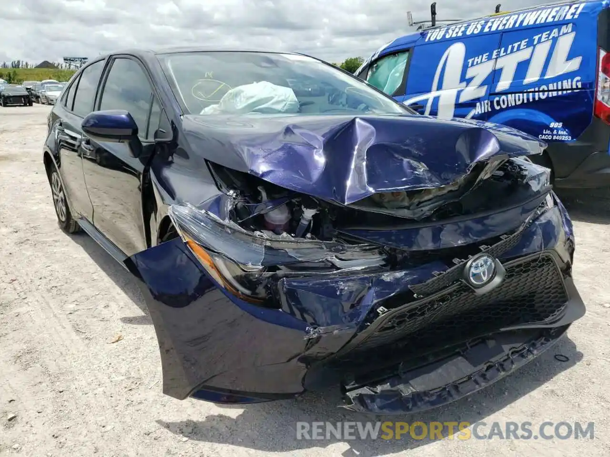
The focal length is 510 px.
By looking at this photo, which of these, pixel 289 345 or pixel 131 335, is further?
pixel 131 335

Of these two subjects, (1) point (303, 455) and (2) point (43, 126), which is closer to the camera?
(1) point (303, 455)

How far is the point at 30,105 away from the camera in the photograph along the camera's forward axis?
3250cm

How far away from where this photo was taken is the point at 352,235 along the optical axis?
192 centimetres

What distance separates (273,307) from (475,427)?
1.01 meters

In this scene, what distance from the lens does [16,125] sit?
17125mm

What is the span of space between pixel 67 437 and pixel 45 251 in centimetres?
265

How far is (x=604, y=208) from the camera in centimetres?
525

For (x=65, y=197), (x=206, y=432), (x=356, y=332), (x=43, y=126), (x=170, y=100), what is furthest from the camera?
(x=43, y=126)

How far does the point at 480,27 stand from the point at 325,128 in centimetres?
393

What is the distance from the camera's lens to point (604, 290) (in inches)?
128

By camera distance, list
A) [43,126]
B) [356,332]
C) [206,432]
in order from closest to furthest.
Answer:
[356,332] < [206,432] < [43,126]

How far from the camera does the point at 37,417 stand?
2209mm

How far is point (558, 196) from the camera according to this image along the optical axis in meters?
5.76

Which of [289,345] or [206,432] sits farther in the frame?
[206,432]

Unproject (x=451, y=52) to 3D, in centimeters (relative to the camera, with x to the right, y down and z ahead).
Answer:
(159, -193, 555)

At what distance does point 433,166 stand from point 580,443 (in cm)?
121

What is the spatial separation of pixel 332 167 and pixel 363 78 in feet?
16.4

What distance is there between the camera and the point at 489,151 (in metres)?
2.03

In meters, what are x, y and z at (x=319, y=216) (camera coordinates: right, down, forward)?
(0.06, -0.05, 2.01)

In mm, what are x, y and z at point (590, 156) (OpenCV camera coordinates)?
(2481, -628, 4430)

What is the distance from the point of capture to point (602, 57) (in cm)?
428

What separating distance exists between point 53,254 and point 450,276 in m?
3.54
